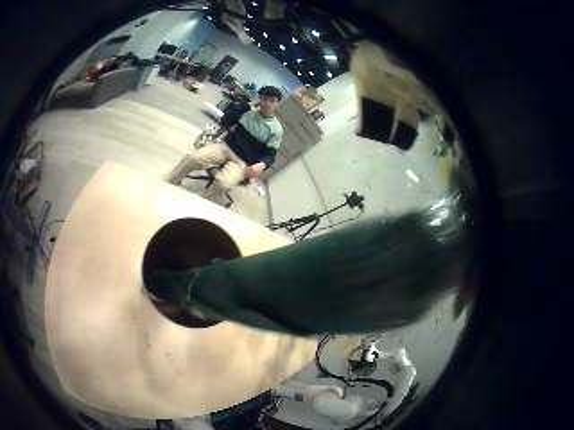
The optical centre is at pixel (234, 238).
Operator: what is distance between point (223, 249) and point (149, 171)
[cm] Roughly is fine.
Robot: Around 138 centimeters, point to point.
Operator: what is distance between point (336, 201) and point (205, 183)
[cm] Roughly is fine.
Robot: Around 149 centimeters, point to point.
Operator: what is distance between point (253, 181) and point (277, 142)
[cm] Roughly is fine.
Robot: Around 115 centimeters, point to point.
Operator: Which is further into the scene, point (149, 171) or point (253, 181)?
Robot: Point (253, 181) lies farther out.
